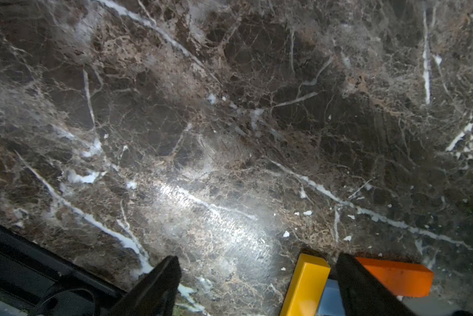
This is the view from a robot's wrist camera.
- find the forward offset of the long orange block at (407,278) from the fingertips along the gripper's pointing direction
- 6.0cm from the fingertips.
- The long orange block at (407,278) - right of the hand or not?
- Yep
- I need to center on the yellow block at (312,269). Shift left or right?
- Confirmed: right.
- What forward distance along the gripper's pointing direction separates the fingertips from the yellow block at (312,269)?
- That'd be 5.6cm.
